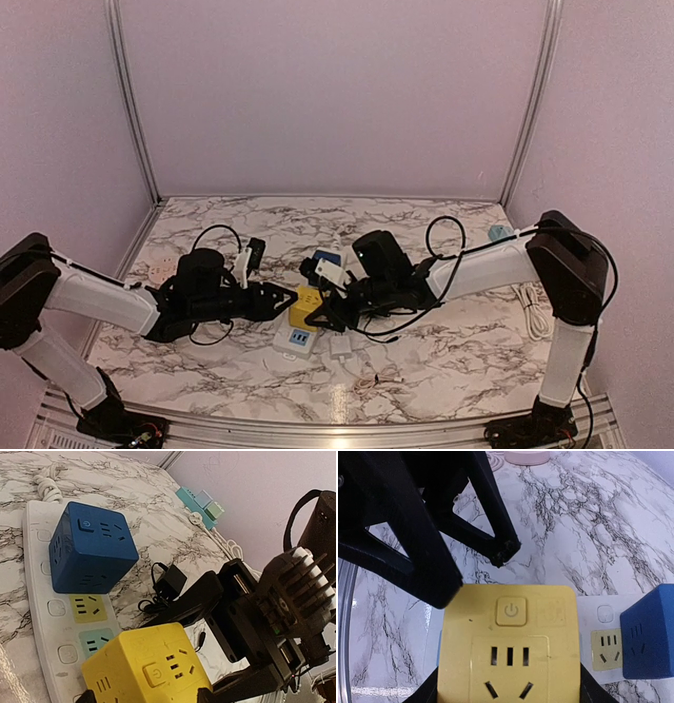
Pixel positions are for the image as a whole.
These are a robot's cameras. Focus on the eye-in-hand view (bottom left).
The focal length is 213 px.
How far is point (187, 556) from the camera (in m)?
0.428
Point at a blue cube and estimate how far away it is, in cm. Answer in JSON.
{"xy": [92, 547], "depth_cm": 15.4}
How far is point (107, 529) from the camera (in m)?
0.173
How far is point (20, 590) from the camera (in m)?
0.188
